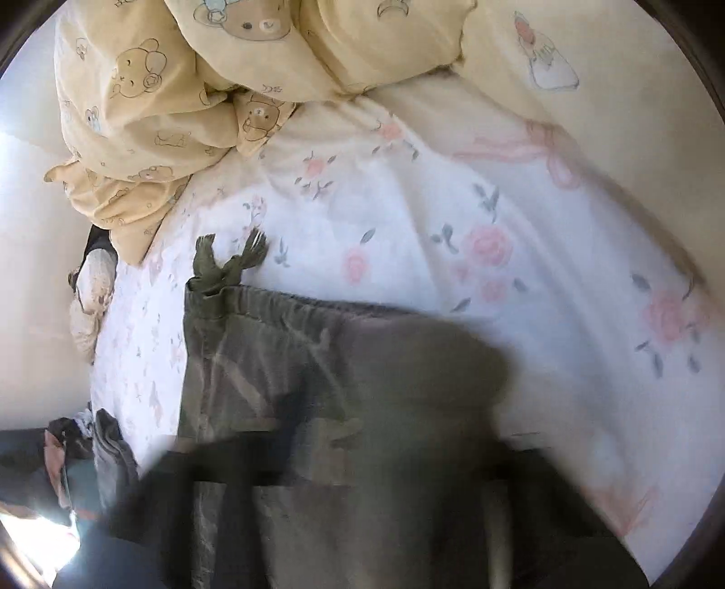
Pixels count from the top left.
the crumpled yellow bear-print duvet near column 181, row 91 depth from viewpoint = 15.3 centimeters
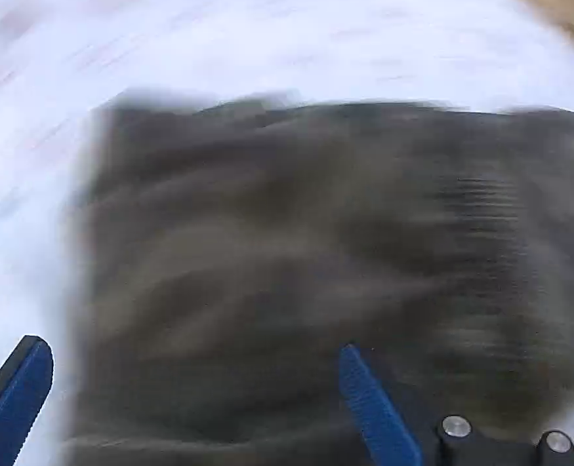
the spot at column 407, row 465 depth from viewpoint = 7.0 centimeters
